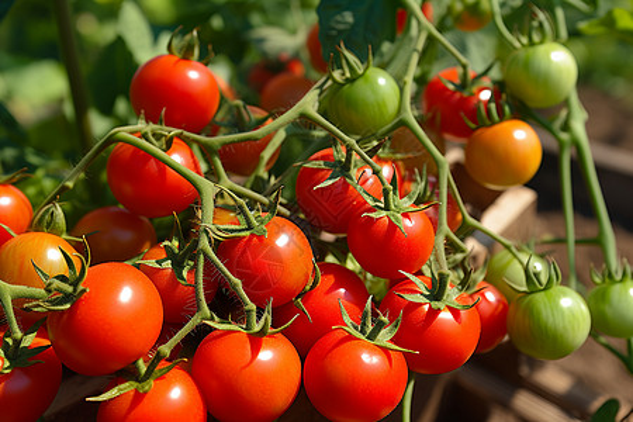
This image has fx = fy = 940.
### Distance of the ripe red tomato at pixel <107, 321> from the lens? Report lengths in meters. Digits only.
0.266

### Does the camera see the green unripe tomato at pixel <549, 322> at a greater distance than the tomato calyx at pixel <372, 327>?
Yes.

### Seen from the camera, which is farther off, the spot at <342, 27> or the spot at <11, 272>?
spot at <342, 27>

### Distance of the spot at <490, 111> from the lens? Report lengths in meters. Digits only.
0.374

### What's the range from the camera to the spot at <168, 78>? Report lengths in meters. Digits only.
0.337

